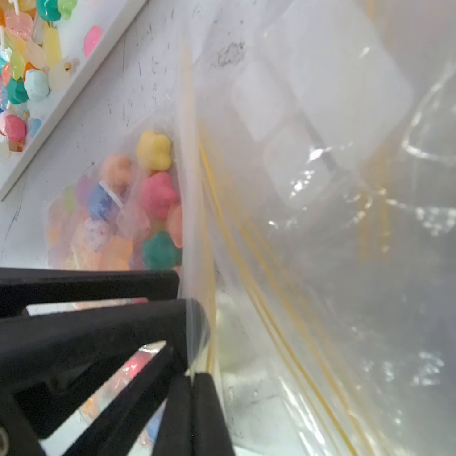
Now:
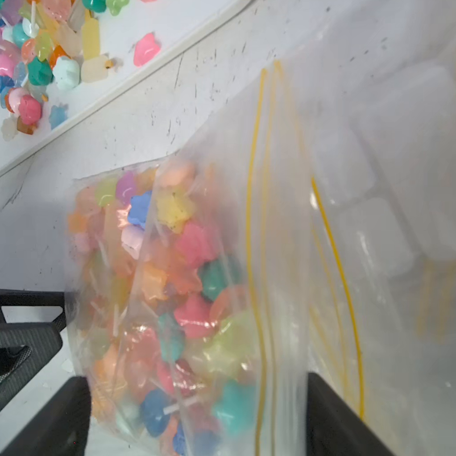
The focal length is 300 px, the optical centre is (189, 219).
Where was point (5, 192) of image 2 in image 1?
[10, 211]
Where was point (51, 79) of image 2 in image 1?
[25, 94]
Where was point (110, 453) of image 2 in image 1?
hidden
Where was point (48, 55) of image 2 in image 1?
[22, 73]
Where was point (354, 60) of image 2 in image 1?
out of view
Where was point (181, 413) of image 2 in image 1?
hidden
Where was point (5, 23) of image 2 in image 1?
out of view
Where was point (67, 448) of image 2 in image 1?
on the gripper
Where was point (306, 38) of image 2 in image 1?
out of view
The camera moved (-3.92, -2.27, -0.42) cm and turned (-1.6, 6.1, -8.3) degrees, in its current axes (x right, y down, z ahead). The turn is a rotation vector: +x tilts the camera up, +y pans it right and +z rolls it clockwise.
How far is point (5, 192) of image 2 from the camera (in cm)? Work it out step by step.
In image 1: (10, 211)
Lens distortion: small
With the camera's turn undone = (10, 211) rotated by (1.6, -6.1, 8.3) degrees = (-33, 172)
Parallax in x = -33 - 5 = -38 px
Pixels from centre = -33 - 189 = -222 px
Depth = (focal length * move right - pixels from centre * move ahead) / parallax = (300 * (-3.92) - (-222) * (-0.42)) / (-38) = (-1176 - 93.24) / (-38) = -1269.24 / (-38) = 33.4 cm
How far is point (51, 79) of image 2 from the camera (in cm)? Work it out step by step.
In image 1: (25, 94)
Lens distortion: small, but non-square pixels can throw off triangulation
Depth by eye: about 26.2 cm
